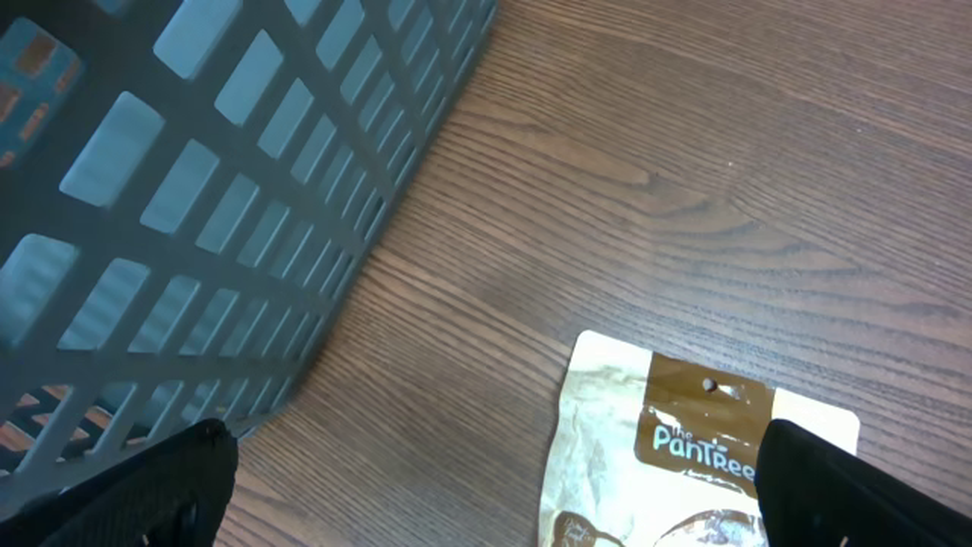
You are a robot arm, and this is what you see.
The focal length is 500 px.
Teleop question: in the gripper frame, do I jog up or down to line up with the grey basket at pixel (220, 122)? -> up
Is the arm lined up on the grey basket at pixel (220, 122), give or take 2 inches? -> no
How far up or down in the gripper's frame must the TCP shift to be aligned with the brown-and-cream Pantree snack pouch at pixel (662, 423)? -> 4.5 inches down
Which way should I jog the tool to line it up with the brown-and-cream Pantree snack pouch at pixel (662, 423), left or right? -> right
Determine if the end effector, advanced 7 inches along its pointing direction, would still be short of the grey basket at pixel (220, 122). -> no
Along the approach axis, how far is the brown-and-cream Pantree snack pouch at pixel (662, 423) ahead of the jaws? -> about 5.1 inches
